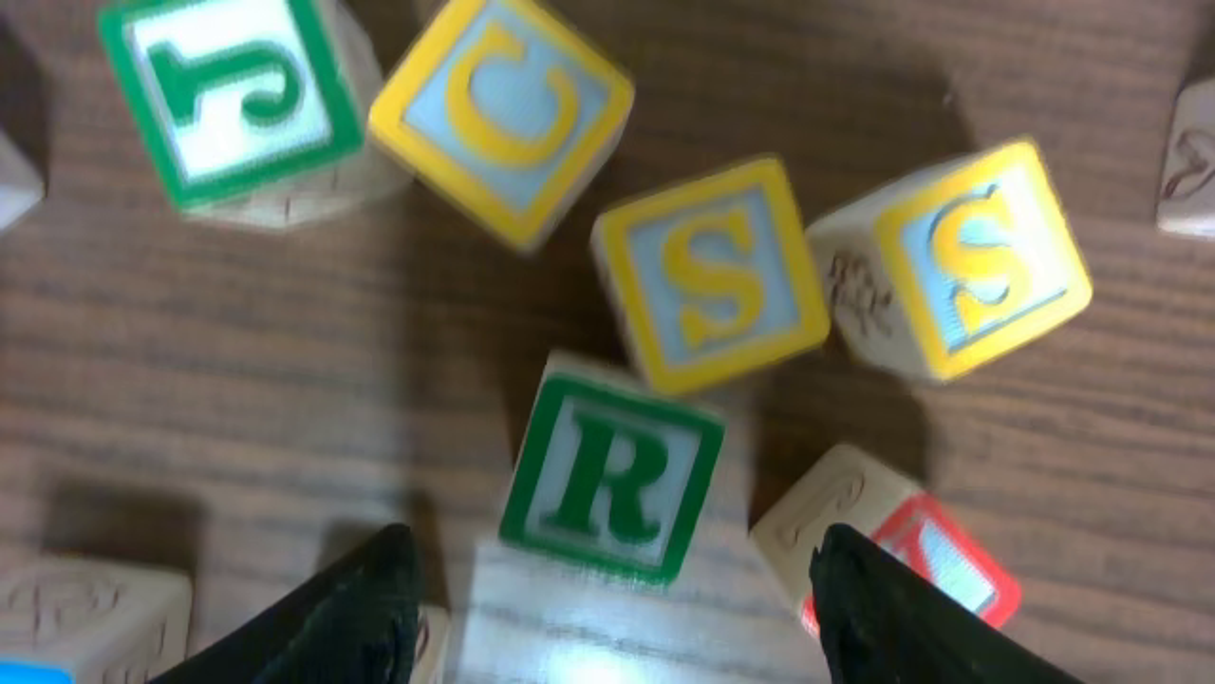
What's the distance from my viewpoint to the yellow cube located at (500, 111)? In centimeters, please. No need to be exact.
9
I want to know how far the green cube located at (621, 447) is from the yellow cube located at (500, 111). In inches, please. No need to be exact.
2
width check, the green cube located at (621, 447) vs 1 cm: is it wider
yes
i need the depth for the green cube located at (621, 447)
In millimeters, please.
96
